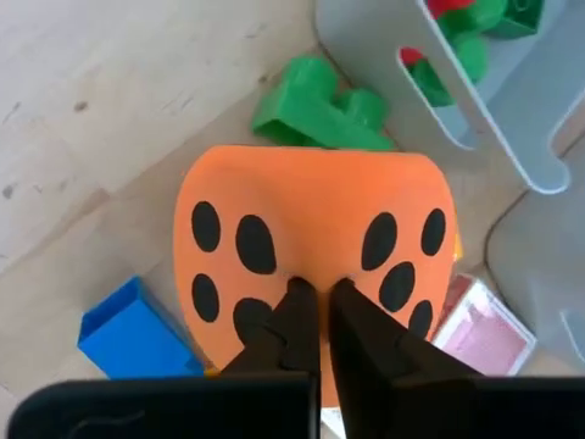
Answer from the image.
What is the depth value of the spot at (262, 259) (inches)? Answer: 4.4
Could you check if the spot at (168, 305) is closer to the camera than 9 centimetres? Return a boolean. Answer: false
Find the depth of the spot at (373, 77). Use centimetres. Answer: 19.4
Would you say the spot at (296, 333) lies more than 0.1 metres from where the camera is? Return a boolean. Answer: false
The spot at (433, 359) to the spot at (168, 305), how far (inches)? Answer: 6.3
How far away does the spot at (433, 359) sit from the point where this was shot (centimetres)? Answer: 6.3
